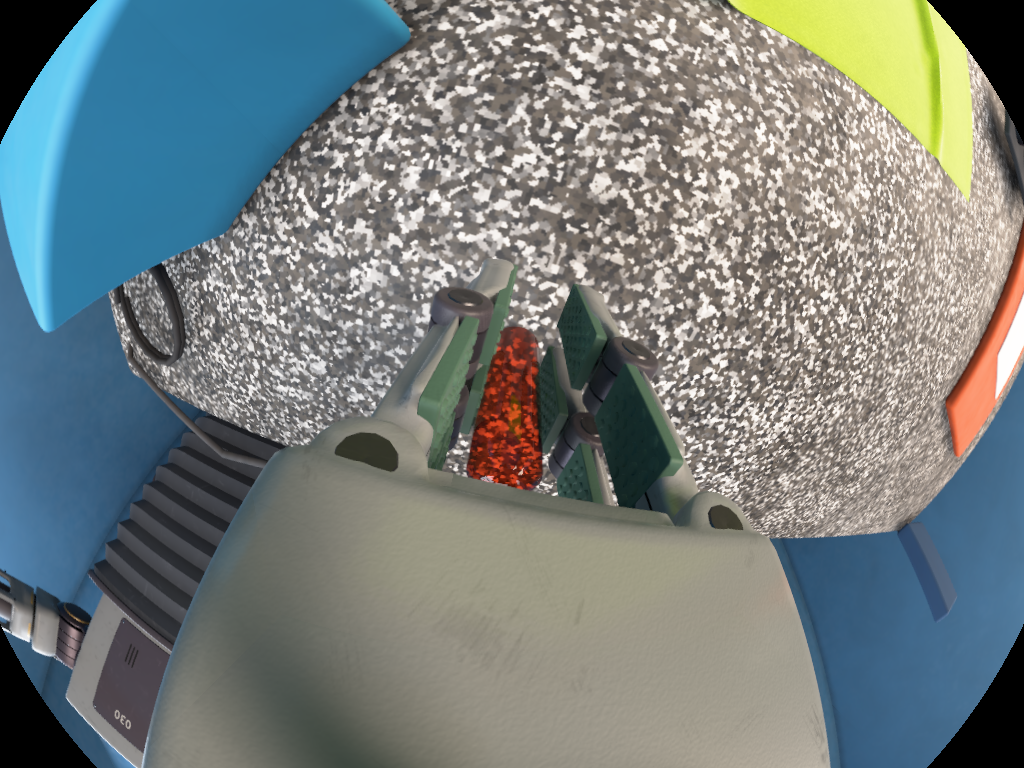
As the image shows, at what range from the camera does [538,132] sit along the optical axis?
0.477 ft

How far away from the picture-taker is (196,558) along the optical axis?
0.259 metres

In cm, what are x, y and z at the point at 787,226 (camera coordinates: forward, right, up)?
(15.5, 18.1, 10.3)

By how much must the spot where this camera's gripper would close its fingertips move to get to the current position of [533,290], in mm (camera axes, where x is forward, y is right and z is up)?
(70, 7, 42)

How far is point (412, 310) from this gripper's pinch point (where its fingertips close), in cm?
11.2

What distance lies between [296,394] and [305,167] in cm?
18.7

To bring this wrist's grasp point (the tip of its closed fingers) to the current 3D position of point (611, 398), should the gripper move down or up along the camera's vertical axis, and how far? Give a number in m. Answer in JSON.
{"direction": "down", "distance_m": 0.018}

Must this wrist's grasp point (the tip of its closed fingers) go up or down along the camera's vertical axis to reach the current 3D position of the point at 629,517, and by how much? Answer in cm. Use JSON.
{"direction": "down", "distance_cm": 3.4}

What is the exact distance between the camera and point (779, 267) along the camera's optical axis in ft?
0.564

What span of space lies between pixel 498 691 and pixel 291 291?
0.257 meters

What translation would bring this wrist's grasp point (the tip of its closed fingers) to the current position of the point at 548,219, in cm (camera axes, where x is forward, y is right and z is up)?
(4.5, 1.5, 7.8)

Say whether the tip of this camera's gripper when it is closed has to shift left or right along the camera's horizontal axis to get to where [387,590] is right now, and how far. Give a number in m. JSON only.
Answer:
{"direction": "left", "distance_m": 0.017}

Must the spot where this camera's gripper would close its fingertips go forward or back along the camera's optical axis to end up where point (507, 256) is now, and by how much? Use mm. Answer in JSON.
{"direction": "forward", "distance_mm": 59}

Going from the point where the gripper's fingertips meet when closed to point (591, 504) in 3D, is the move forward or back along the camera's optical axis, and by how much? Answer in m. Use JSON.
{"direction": "back", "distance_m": 0.080}

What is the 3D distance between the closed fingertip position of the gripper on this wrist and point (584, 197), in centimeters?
10.2

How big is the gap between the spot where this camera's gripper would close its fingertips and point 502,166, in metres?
0.108

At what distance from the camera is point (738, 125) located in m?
0.126

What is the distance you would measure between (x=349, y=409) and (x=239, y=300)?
0.437 ft

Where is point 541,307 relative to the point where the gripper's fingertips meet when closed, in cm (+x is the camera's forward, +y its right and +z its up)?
(7.7, 1.3, 3.3)

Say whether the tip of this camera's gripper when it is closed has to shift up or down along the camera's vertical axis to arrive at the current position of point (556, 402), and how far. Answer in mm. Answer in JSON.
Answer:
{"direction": "down", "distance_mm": 20}
